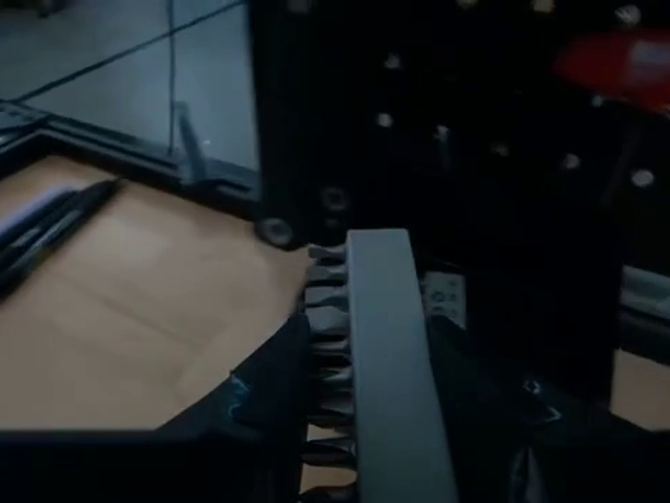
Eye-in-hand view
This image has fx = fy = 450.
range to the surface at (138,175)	351 mm
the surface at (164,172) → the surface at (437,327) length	295 mm
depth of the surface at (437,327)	96 mm
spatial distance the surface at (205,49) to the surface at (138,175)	2703 mm
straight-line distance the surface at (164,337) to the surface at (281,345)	185 mm
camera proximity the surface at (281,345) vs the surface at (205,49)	the surface at (281,345)
